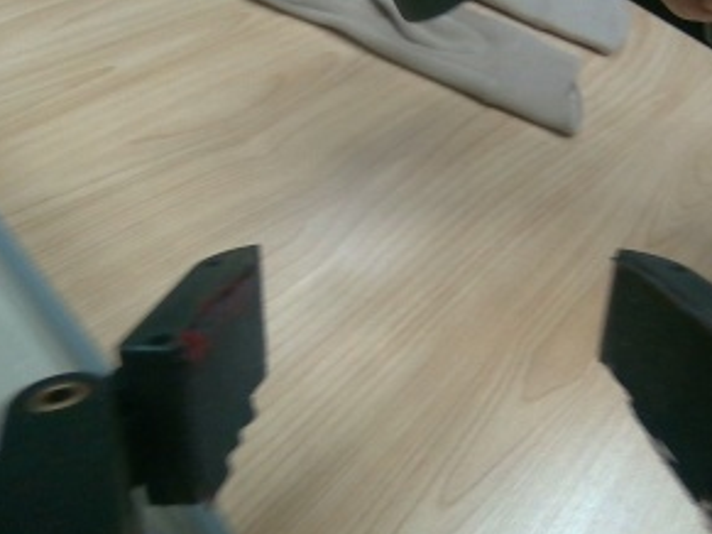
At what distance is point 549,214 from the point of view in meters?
0.287

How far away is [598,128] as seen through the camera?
0.334 meters

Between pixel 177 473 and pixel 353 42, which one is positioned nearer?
pixel 177 473

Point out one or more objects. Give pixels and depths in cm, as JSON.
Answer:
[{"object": "beige glove", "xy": [480, 47], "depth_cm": 35.8}]

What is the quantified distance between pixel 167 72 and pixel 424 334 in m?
0.212

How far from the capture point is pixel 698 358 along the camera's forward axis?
7.3 centimetres

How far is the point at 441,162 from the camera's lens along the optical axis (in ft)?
0.980

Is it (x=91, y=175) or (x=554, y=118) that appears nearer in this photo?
(x=91, y=175)

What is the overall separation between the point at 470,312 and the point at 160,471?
0.628ft

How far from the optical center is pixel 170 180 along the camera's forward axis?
0.268m

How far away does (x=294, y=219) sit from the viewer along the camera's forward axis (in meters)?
0.263

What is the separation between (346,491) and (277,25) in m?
0.290

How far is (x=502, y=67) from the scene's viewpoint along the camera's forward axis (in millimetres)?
351

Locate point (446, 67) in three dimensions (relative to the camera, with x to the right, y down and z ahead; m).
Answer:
(0.059, -0.129, 0.341)

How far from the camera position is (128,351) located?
68mm

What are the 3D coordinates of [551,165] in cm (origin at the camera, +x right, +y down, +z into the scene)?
(11.7, -6.0, 30.9)

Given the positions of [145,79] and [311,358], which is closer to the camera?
[311,358]

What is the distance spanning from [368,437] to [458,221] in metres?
0.123
